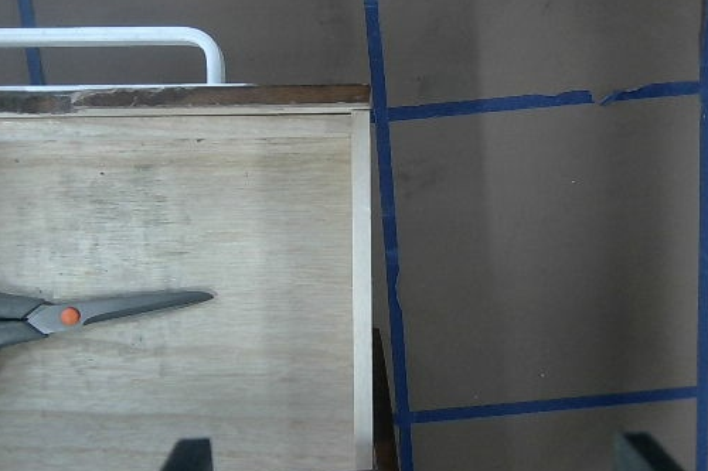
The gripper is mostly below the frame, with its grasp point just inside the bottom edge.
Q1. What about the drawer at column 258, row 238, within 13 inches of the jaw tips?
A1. Yes.

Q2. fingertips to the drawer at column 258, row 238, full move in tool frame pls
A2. Using the gripper's own axes, the move from the fingertips to the drawer at column 258, row 238 is 7.0 centimeters to the left, 2.2 centimeters up and 21.2 centimeters forward.

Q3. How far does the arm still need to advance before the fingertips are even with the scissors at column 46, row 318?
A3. The axial distance from the jaws to the scissors at column 46, row 318 is 20.5 centimeters.

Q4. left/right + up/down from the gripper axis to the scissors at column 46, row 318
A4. Aligning the claw with the scissors at column 46, row 318 in the end effector's frame takes 18.8 centimeters to the left and 2.2 centimeters down.

